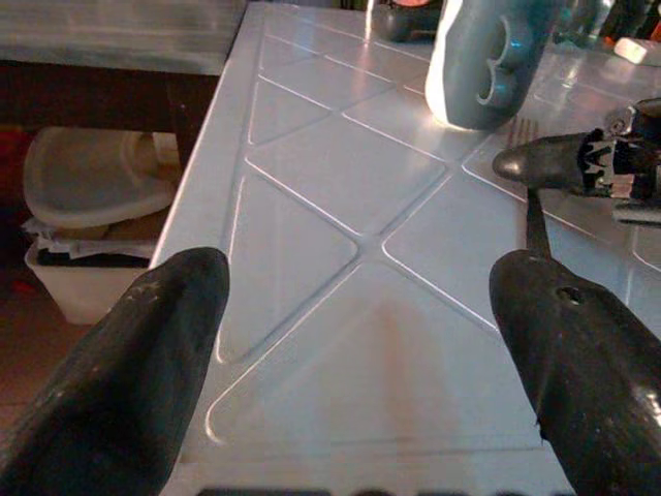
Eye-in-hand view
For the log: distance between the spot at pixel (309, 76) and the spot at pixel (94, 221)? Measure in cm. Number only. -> 63.6
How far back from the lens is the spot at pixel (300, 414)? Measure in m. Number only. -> 0.125
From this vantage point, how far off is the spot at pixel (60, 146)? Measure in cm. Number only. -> 87.2
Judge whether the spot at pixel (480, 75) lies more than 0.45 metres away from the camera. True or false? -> false
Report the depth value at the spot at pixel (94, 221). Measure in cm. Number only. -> 80.9
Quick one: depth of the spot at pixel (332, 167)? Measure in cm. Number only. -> 24.6
